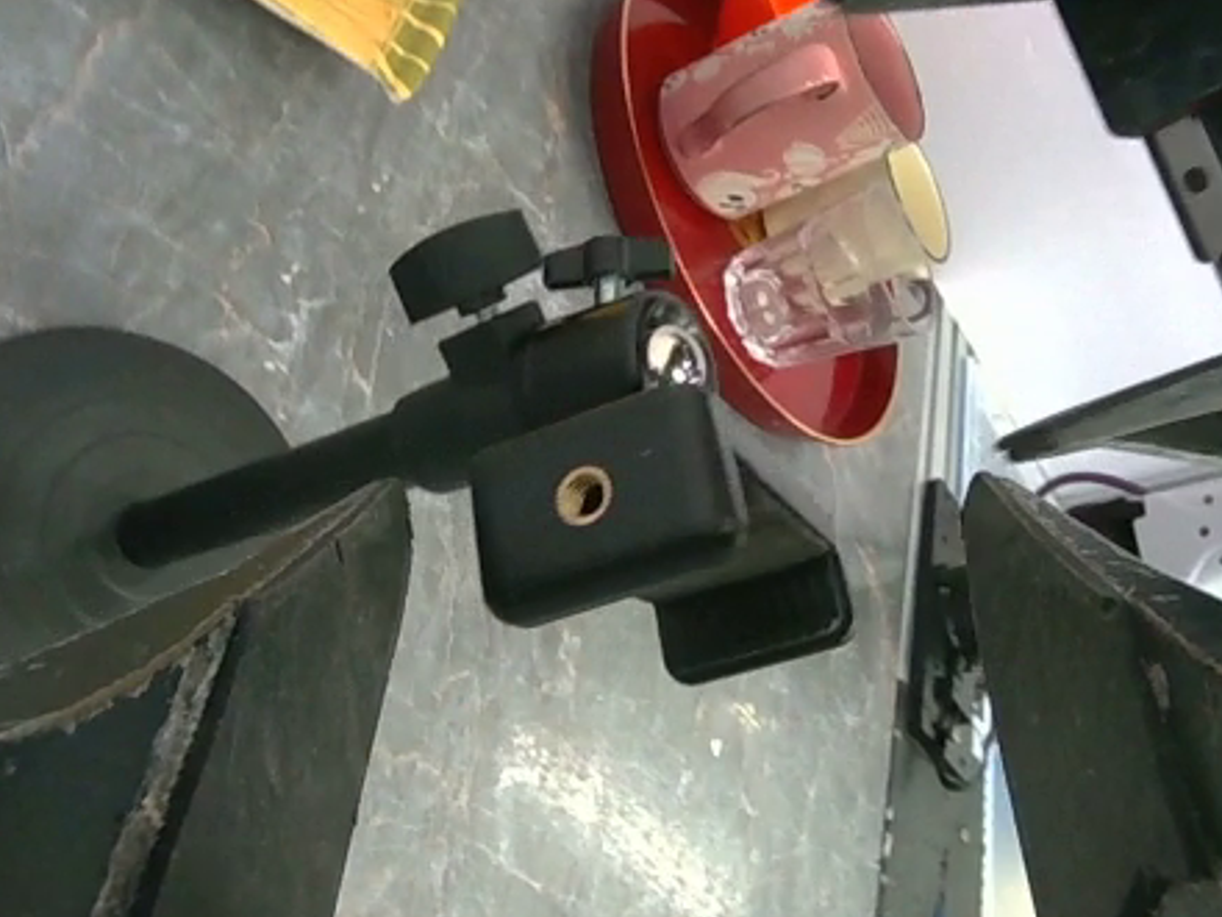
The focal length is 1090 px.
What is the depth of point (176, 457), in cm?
27.9
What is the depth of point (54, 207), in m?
0.286
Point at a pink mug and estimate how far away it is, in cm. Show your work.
Position in the image: (806, 98)
Endpoints: (672, 163), (905, 52)
Apparent size = √((905 - 672)² + (163 - 52)²) = 258 px
Real size ≈ 13.5 cm
Depth = focal length · real size / apparent size = 1090 · 13.5 / 258 = 57.0 cm
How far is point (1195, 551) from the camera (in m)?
0.577
